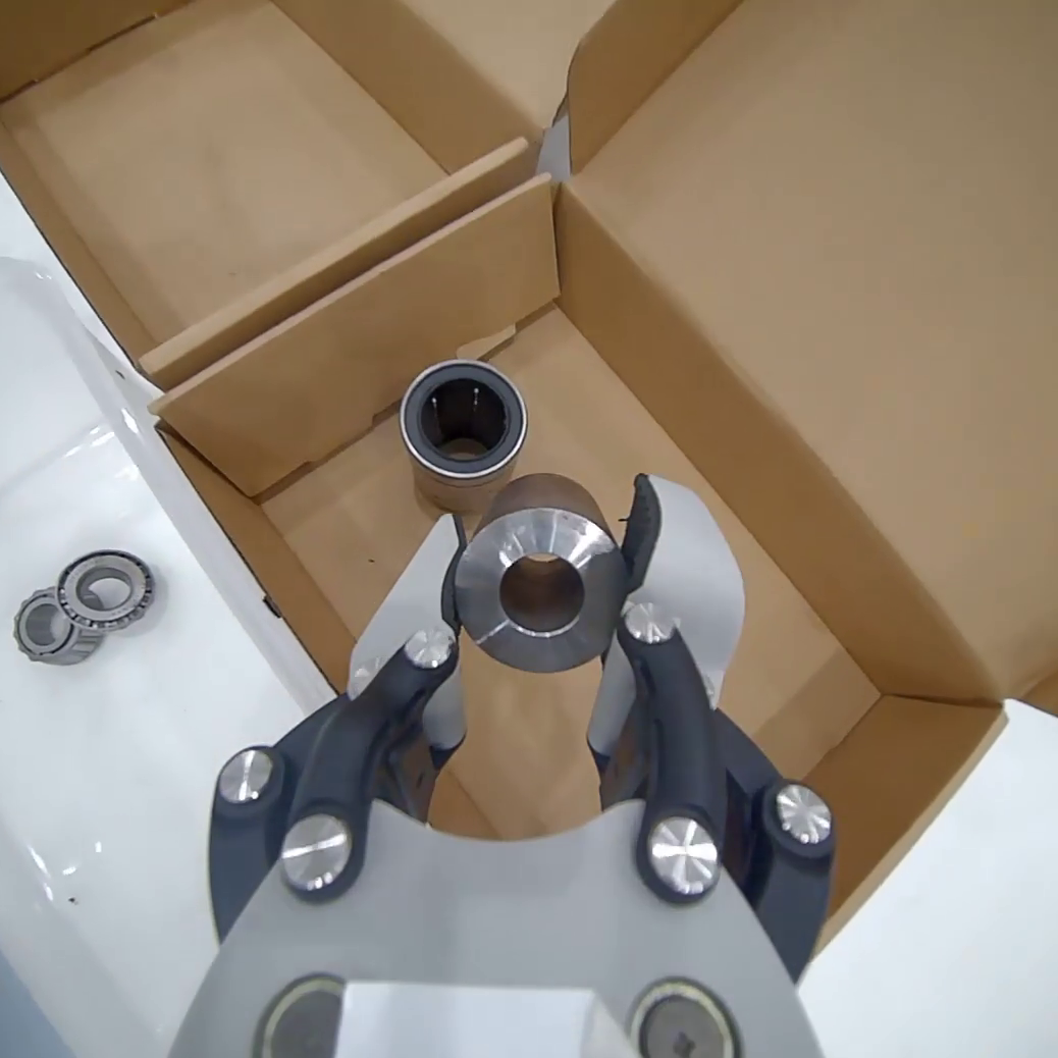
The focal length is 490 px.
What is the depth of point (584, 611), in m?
0.108
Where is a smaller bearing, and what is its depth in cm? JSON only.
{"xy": [44, 623], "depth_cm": 22.0}
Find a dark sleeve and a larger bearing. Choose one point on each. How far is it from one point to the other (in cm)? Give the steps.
Dark sleeve: pixel (462, 438), depth ≈ 23.8 cm
Larger bearing: pixel (106, 590), depth ≈ 22.9 cm
Difference across the image ≈ 18.9 cm
Depth difference = 23.8 - 22.9 = 0.9 cm
Total distance = sqrt(difference across the image^2 + depth difference^2) = sqrt(18.9^2 + 0.9^2) = 18.9 cm
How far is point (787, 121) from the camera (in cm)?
18.0
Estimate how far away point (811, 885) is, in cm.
5.9
